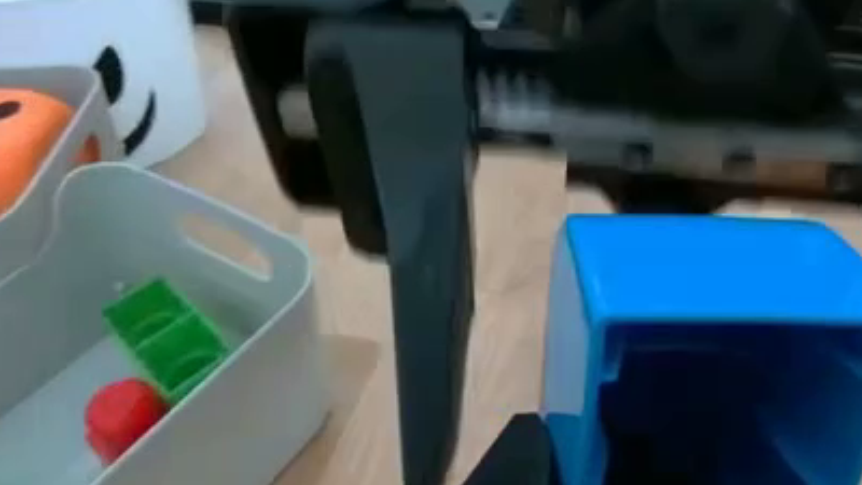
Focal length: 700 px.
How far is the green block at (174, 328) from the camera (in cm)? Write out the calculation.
Physical size ≈ 3.0 cm
Endpoints: (136, 359), (197, 311)
Size in pixels = √((197 - 136)² + (359 - 311)²) = 78 px
Distance = focal length × physical size / size in pixels = 700 × 3.0 / 78 = 26.9 cm
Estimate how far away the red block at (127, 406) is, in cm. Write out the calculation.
Physical size ≈ 3.0 cm
Endpoints: (89, 441), (150, 386)
Size in pixels = √((150 - 89)² + (441 - 386)²) = 82 px
Distance = focal length × physical size / size in pixels = 700 × 3.0 / 82 = 25.6 cm
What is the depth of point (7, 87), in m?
0.342
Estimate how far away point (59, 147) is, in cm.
30.7
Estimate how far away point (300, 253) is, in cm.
26.2
